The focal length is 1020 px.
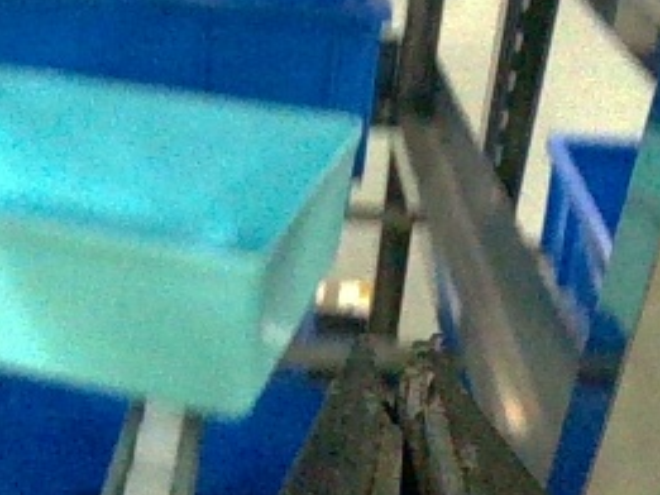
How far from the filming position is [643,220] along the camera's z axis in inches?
13.83

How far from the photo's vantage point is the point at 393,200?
3.223 ft

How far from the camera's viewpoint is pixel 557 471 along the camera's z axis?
1.507ft

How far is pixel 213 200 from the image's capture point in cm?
76.9

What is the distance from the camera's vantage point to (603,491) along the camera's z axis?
419 millimetres

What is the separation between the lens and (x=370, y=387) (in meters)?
0.091

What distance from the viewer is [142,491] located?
52.0 centimetres

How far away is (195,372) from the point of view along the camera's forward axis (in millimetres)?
557

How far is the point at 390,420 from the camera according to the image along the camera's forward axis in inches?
3.43
